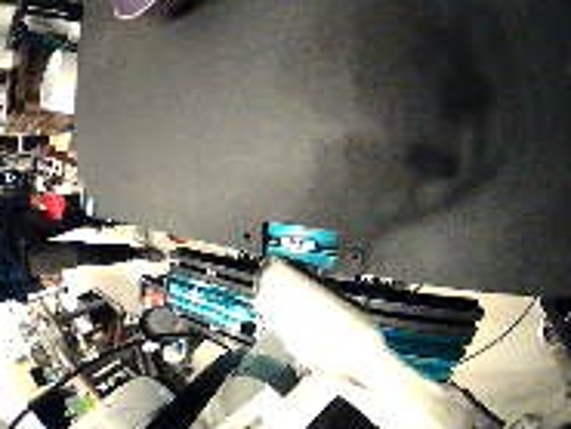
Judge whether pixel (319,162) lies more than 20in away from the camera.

no

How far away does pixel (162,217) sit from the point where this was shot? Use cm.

It's roughly 35.9cm from the lens.

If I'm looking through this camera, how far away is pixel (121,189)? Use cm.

It's about 38.8cm away.

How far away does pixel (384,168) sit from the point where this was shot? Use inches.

Looks like 9.5in.

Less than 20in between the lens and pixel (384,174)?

yes

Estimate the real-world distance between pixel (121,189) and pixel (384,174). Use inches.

Best guess: 17.6in.

